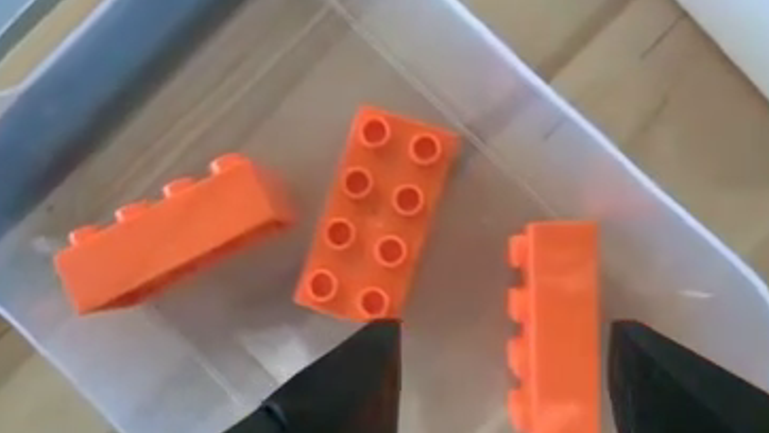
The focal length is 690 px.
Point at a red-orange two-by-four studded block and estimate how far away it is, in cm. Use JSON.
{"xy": [355, 279], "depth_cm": 20.4}
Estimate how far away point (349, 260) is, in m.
0.204
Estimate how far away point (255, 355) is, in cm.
22.7
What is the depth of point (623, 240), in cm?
22.7
